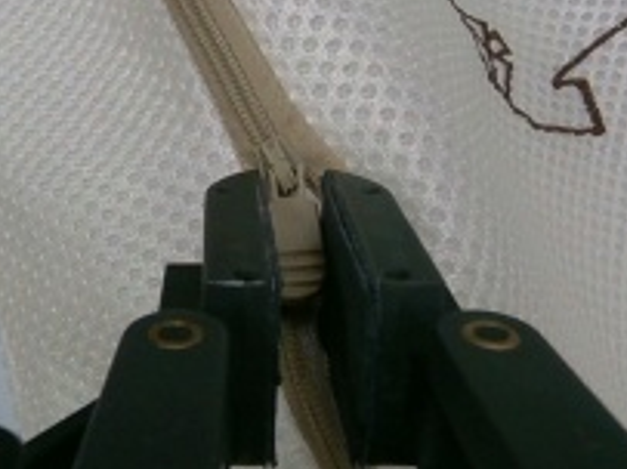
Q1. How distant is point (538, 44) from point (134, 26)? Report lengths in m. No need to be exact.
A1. 0.10 m.

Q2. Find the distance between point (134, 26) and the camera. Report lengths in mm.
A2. 122 mm.

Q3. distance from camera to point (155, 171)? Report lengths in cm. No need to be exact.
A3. 11 cm.

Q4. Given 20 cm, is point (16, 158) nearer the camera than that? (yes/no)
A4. Yes.

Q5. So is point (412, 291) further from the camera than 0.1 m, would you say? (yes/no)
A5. No.

